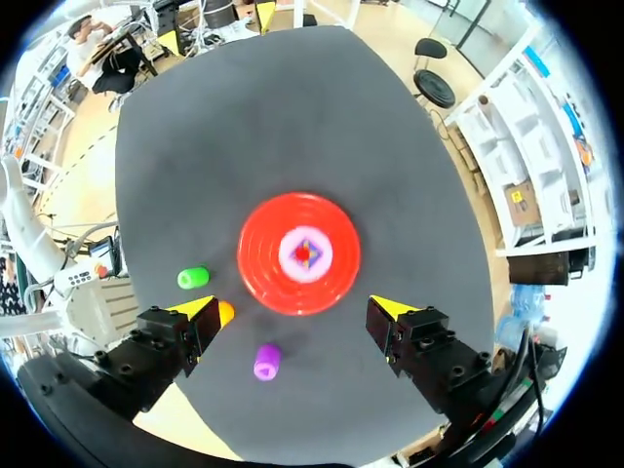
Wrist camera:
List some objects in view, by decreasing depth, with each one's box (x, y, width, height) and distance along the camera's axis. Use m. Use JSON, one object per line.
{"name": "cardboard box", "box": [459, 147, 21, 25], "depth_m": 1.085}
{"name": "black stool", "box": [413, 38, 42, 71], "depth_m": 0.818}
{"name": "pink round object", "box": [278, 226, 54, 57], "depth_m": 0.272}
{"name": "red plate", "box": [237, 192, 124, 124], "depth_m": 0.266}
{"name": "green cylinder", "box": [177, 266, 33, 24], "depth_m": 0.249}
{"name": "purple cylinder", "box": [254, 343, 27, 38], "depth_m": 0.232}

